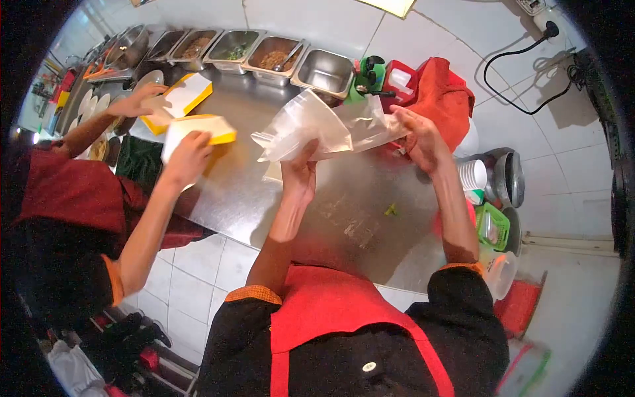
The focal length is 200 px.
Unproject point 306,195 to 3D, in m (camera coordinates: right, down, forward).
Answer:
(-0.021, -0.021, 0.365)

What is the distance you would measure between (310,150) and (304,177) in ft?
0.158

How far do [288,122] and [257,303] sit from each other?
1.058 feet

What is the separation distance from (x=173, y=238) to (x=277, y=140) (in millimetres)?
625

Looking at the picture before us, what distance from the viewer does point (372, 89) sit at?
46.3cm

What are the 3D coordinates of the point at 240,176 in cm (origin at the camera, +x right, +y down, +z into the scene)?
(-22.0, -8.6, 54.4)

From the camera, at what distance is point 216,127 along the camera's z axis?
1.438 ft

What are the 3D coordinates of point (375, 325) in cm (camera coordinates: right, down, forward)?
(6.7, 13.9, 20.1)

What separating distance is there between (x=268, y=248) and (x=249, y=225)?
0.670ft

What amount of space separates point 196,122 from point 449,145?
65.2 cm

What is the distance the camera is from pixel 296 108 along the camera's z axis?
1.008 feet

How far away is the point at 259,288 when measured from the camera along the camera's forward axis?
34.3 centimetres

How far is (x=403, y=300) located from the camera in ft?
5.223

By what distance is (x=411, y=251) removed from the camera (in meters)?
0.609

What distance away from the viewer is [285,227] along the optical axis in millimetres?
363

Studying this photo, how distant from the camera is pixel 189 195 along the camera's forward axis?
587 mm

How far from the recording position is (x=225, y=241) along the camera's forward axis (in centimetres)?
135.0
